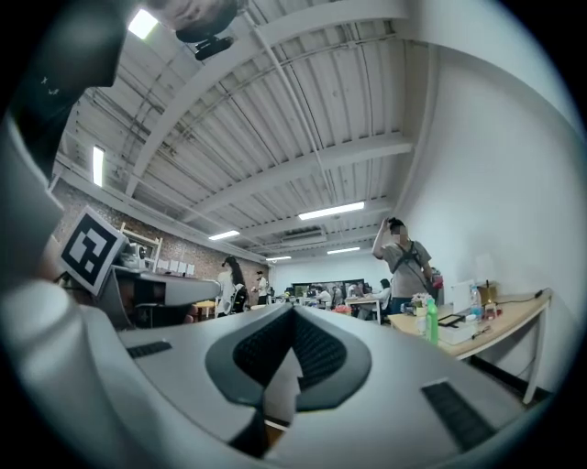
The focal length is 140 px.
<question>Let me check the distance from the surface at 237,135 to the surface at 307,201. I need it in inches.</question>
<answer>~81.8 in</answer>
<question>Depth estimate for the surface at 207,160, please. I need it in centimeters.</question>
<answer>~205.1 cm</answer>
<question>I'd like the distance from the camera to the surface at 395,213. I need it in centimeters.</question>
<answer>~295.6 cm</answer>
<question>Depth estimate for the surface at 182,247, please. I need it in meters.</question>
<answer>~3.711 m</answer>
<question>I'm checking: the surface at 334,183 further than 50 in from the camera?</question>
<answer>Yes</answer>
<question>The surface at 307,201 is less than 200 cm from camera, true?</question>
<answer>No</answer>
